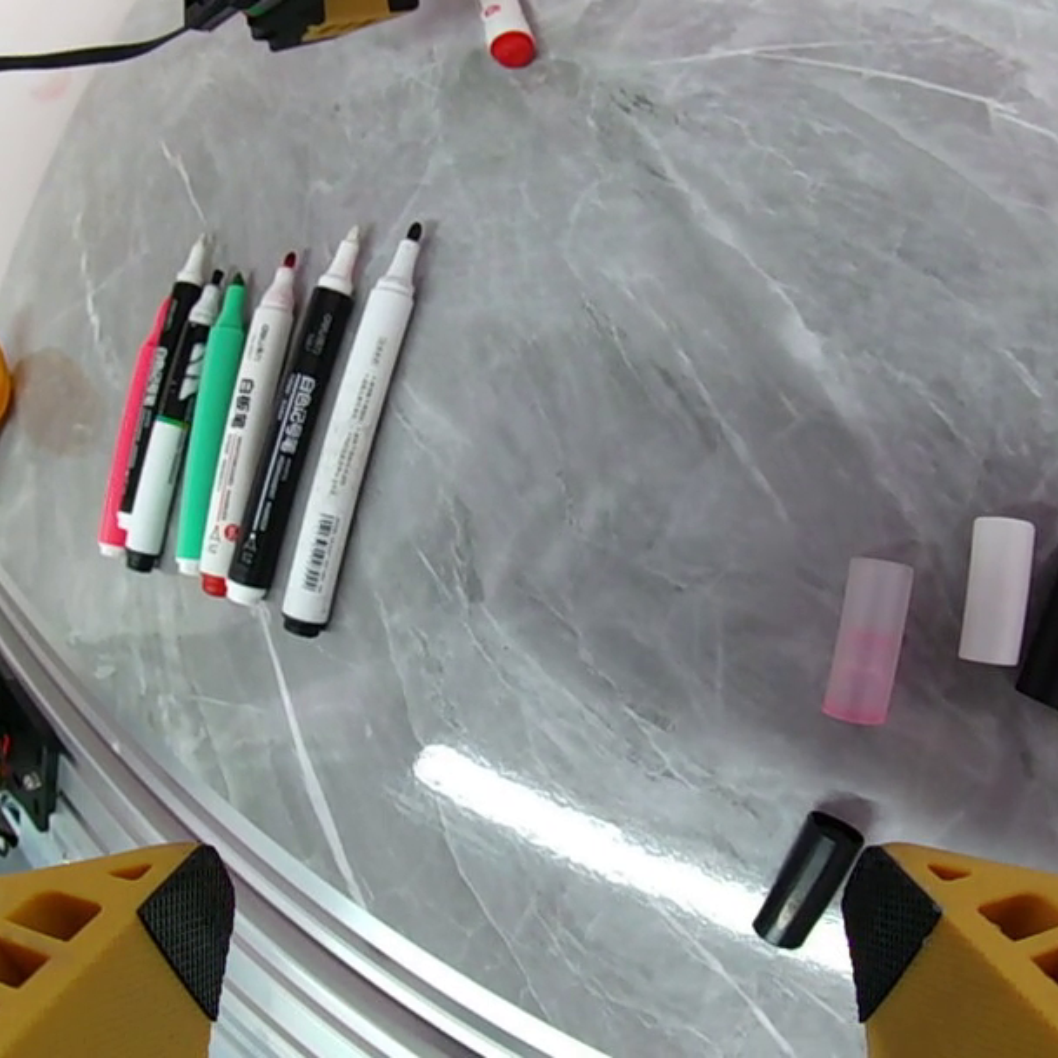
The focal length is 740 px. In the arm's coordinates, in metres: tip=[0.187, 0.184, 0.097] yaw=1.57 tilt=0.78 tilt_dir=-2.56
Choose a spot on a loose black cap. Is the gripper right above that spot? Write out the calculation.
Loose black cap: at (808, 879)
Spot straight below the gripper: (725, 780)
Offset right in the image ~ 0.024 m
Offset up in the image ~ -0.021 m
Image right, in the arm's axes = (cos(yaw), sin(yaw)) = (cos(1.57), sin(1.57)) = (0.001, 1.000)
Image up, in the arm's axes = (-sin(yaw), cos(yaw)) = (-1.000, 0.001)
Move = offset right * image right + offset up * image up = 0.024 * (0.001, 1.000) + (-0.021) * (-1.000, 0.001) = (0.021, 0.024) m
Target = tip + move = (0.187, 0.184) + (0.021, 0.024) = (0.208, 0.208) m
Length of the move = sqrt(0.021**2 + 0.024**2) = 0.032 m
Lined up (within 0.02 m)? 0.032 >= 0.02, so no
